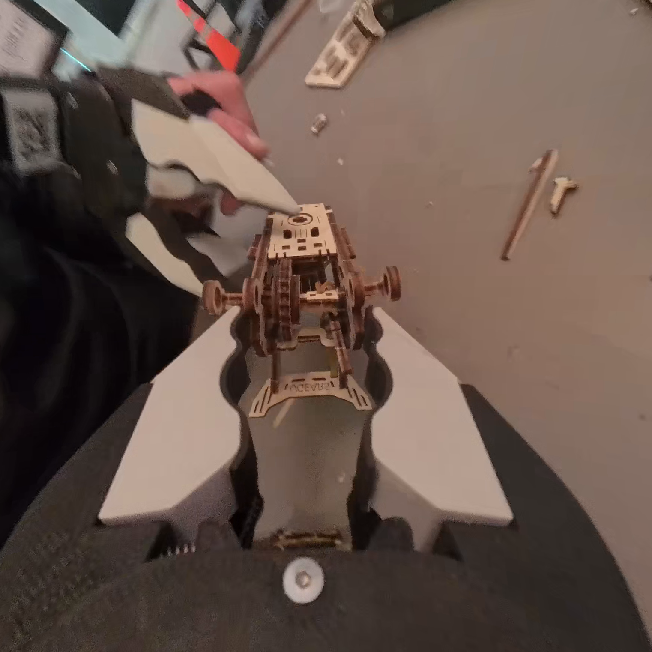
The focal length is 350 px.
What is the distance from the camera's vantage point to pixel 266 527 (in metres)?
0.20

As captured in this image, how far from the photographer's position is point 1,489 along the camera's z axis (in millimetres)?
239

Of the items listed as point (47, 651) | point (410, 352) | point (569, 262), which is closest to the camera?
point (47, 651)

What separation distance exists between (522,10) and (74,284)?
0.41 metres

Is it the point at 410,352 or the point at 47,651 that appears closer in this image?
the point at 47,651

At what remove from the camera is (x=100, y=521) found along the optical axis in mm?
57

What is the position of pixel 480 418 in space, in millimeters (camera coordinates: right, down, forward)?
(36, 22, 83)

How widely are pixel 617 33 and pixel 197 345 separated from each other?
0.777 feet

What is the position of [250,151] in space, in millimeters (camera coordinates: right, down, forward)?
(-41, -94, 190)

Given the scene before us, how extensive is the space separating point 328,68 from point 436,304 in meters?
0.34

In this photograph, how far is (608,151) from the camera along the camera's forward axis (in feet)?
0.51

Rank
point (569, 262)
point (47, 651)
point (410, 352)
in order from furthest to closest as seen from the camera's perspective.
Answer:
point (569, 262) > point (410, 352) > point (47, 651)

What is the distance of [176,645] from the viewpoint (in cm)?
4.0

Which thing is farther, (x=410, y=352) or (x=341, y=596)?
(x=410, y=352)

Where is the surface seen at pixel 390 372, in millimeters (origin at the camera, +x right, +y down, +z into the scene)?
(18, 13, 96)

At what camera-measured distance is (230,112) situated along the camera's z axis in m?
0.21

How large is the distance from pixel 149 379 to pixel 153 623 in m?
0.35

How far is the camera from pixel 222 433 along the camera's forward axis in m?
0.07

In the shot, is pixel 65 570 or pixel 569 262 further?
pixel 569 262

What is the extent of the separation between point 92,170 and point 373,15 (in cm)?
28.0

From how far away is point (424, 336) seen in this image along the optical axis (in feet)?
0.59

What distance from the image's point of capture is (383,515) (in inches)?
2.89

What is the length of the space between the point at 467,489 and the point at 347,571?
30 millimetres
